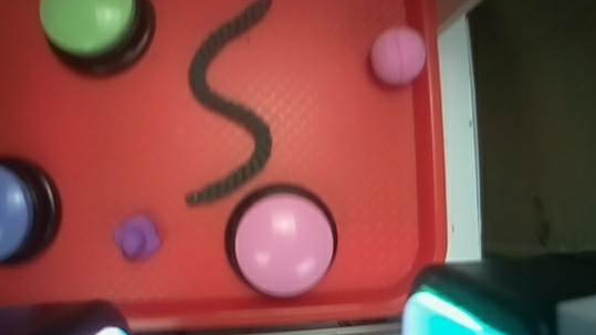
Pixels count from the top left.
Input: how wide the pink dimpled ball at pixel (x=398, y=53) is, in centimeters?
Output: 4.0 centimeters
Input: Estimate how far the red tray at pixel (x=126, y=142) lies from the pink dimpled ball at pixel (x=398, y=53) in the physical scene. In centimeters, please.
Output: 21.5 centimeters
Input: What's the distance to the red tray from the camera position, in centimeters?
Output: 28.1 centimeters
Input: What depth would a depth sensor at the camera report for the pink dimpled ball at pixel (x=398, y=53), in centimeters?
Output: 26.3 centimeters
